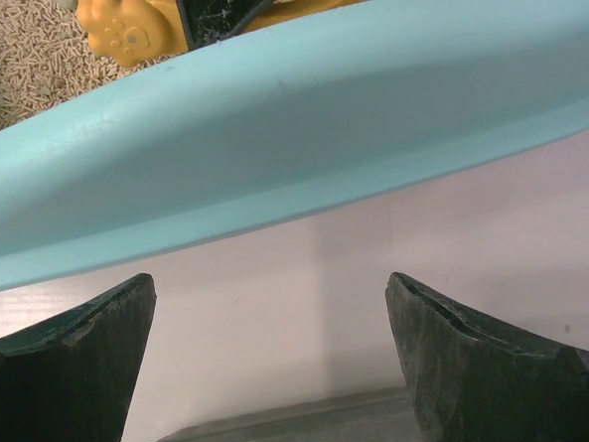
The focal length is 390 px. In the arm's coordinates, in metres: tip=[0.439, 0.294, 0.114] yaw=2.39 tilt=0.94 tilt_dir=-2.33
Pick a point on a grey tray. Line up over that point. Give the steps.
Grey tray: pixel (361, 434)
Spot straight below the gripper: (268, 272)
Gap right in the image ≈ 0.059 m
Gap up in the image ≈ -0.102 m
Image right, in the arm's axes = (cos(yaw), sin(yaw)) = (cos(2.39), sin(2.39)) = (-0.731, 0.683)
Image up, in the arm's axes = (-sin(yaw), cos(yaw)) = (-0.683, -0.731)
Move = gap right × image right + gap up × image up = 0.059 × (-0.731, 0.683) + (-0.102) × (-0.683, -0.731) = (0.027, 0.115) m
Goal = tip + move = (0.439, 0.294) + (0.027, 0.115) = (0.466, 0.409) m
Length of the move = √(0.027² + 0.115²) = 0.118 m
Lined up to begin with (within 0.02 m)? 0.118 ≥ 0.02, so no
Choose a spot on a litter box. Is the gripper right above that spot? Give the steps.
Litter box: pixel (321, 111)
Spot straight below the gripper: (268, 272)
Gap right in the image ≈ 0.014 m
Gap up in the image ≈ 0.050 m
Image right, in the arm's axes = (cos(yaw), sin(yaw)) = (cos(2.39), sin(2.39)) = (-0.731, 0.683)
Image up, in the arm's axes = (-sin(yaw), cos(yaw)) = (-0.683, -0.731)
Move = gap right × image right + gap up × image up = 0.014 × (-0.731, 0.683) + 0.050 × (-0.683, -0.731) = (-0.044, -0.027) m
Goal = tip + move = (0.439, 0.294) + (-0.044, -0.027) = (0.395, 0.267) m
Length of the move = √((-0.044)² + (-0.027)²) = 0.052 m
Lined up (within 0.02 m)? 0.052 ≥ 0.02, so no
